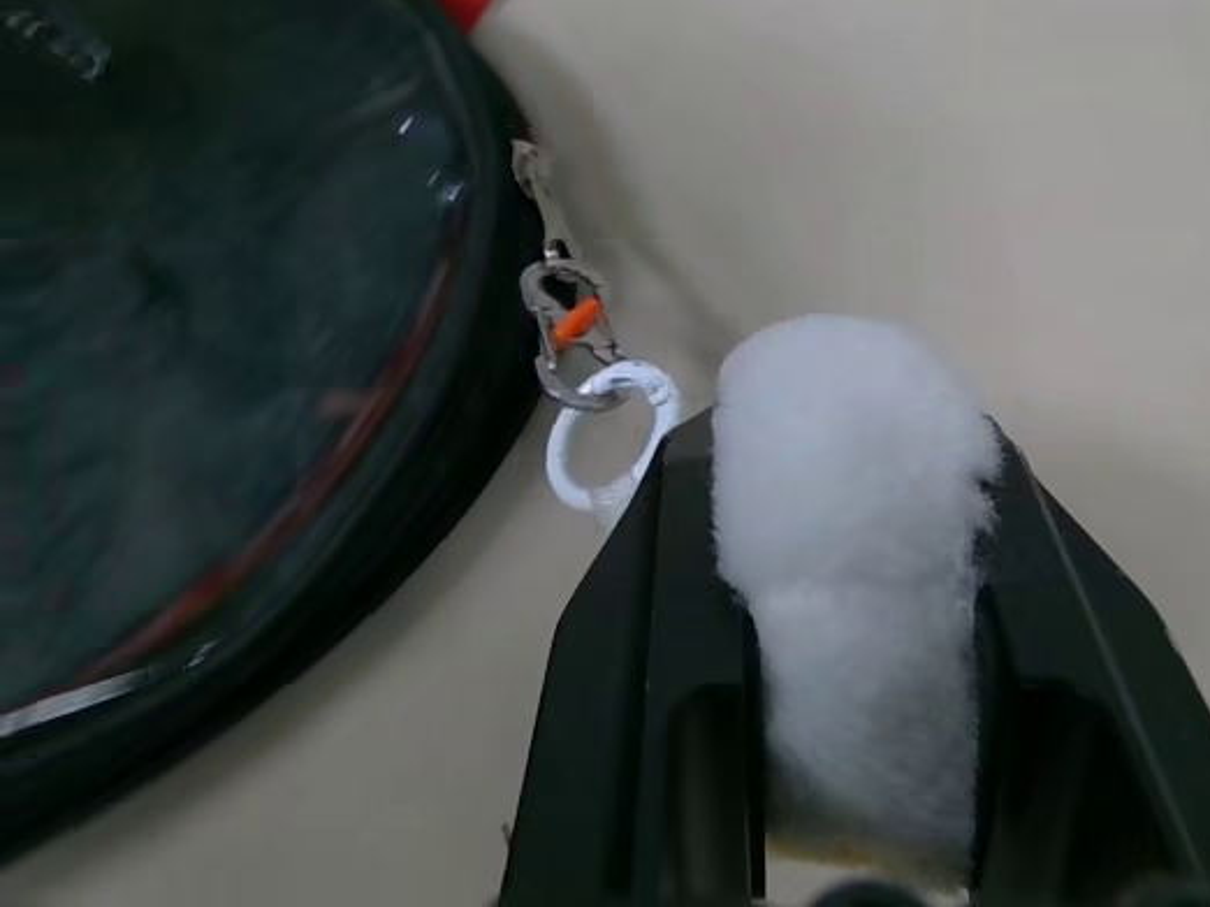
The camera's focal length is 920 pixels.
Q1. camera to the small white plush charm distance pls
[cm]
A1. I'd estimate 6.7 centimeters.

Q2. I need the width of the small white plush charm. [cm]
A2. Around 1.7 centimeters across.

Q3. Whats the length of the small white plush charm
[cm]
A3. About 4.0 centimeters.

